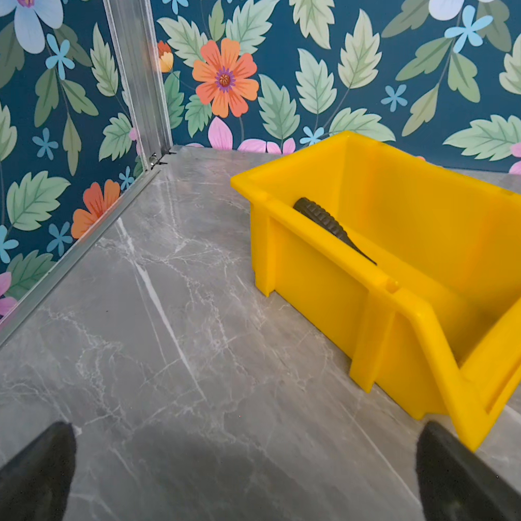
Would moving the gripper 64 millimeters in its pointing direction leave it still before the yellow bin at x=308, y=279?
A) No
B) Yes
B)
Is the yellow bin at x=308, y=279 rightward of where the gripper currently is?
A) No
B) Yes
B)
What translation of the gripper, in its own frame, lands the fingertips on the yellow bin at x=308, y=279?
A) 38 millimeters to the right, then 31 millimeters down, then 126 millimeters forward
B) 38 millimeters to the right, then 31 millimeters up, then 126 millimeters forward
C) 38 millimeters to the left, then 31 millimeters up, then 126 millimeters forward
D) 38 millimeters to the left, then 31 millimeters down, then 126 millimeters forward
A)
